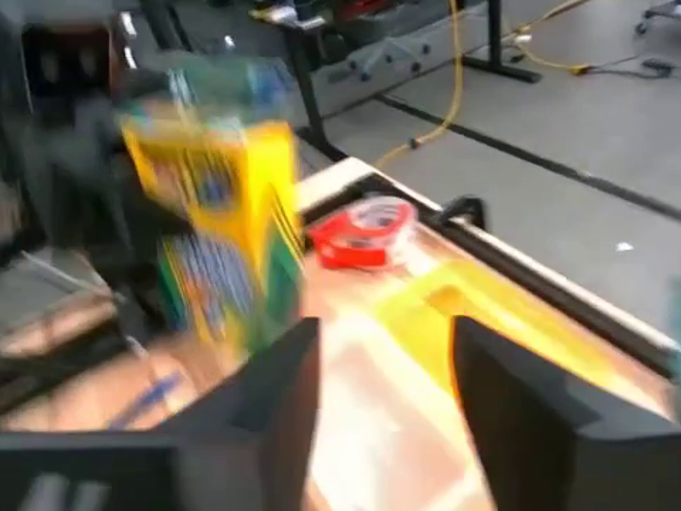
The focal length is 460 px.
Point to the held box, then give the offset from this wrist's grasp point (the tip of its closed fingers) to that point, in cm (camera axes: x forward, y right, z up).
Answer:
[227,229], offset (9.8, -6.3, 3.0)

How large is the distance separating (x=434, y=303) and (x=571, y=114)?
2.48 metres

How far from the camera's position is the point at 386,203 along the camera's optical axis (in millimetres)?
635

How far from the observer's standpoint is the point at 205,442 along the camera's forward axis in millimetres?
40

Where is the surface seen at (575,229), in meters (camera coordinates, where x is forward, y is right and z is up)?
(1.848, 0.957, 0.107)

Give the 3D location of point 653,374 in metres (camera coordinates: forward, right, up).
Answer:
(0.416, 0.289, -0.110)

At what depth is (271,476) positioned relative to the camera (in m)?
0.06

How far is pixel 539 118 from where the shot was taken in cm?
257.0

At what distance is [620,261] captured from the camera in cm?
167.4

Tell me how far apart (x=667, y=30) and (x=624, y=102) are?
1179mm

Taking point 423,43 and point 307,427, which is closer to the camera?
point 307,427

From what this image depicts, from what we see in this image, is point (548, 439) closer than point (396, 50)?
Yes

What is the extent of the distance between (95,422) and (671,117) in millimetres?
2846

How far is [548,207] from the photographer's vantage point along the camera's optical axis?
1.98m

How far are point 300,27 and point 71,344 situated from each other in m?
1.99

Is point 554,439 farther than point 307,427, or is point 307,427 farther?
point 307,427

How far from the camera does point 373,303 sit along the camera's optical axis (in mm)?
562

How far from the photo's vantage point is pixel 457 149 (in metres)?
2.48
